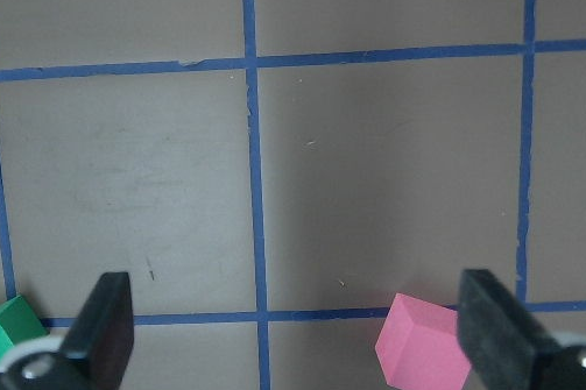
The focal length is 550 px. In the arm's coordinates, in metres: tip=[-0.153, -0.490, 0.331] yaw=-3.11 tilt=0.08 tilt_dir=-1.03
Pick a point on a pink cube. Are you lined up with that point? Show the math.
Pink cube: at (423, 360)
Going straight down, the gripper lands at: (292, 143)
Gap right in the image: about 0.106 m
Gap up in the image: about -0.176 m
Image right, in the arm's axes = (cos(yaw), sin(yaw)) = (cos(-3.11), sin(-3.11)) = (-1.000, -0.032)
Image up, in the arm's axes = (-sin(yaw), cos(yaw)) = (0.032, -1.000)
Move = gap right * image right + gap up * image up = 0.106 * (-1.000, -0.032) + (-0.176) * (0.032, -1.000) = (-0.112, 0.173) m
Target = tip + move = (-0.153, -0.490) + (-0.112, 0.173) = (-0.265, -0.317) m
Length of the move = sqrt((-0.112)^2 + 0.173^2) = 0.206 m
Lined up (within 0.02 m)? 0.206 >= 0.02, so no
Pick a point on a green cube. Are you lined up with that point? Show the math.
Green cube: at (8, 325)
Going straight down, the gripper lands at: (292, 143)
Gap right in the image: about -0.255 m
Gap up in the image: about -0.158 m
Image right, in the arm's axes = (cos(yaw), sin(yaw)) = (cos(-3.11), sin(-3.11)) = (-1.000, -0.032)
Image up, in the arm's axes = (-sin(yaw), cos(yaw)) = (0.032, -1.000)
Move = gap right * image right + gap up * image up = -0.255 * (-1.000, -0.032) + (-0.158) * (0.032, -1.000) = (0.250, 0.166) m
Target = tip + move = (-0.153, -0.490) + (0.250, 0.166) = (0.097, -0.324) m
Length of the move = sqrt(0.250^2 + 0.166^2) = 0.300 m
Lined up (within 0.02 m)? 0.300 >= 0.02, so no
